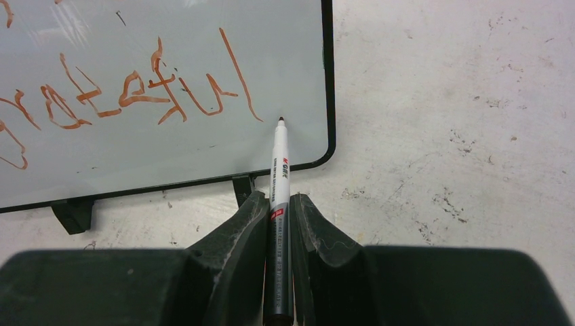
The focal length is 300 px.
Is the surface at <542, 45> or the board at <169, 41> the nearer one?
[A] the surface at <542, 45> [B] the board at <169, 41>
[B] the board at <169, 41>
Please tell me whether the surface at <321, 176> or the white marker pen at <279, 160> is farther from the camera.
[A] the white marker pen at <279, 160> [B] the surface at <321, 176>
[B] the surface at <321, 176>
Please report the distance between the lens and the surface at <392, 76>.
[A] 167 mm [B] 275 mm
[B] 275 mm
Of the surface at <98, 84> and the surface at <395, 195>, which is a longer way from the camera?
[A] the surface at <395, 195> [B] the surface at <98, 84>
[A] the surface at <395, 195>
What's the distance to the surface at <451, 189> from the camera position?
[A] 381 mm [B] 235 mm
[B] 235 mm
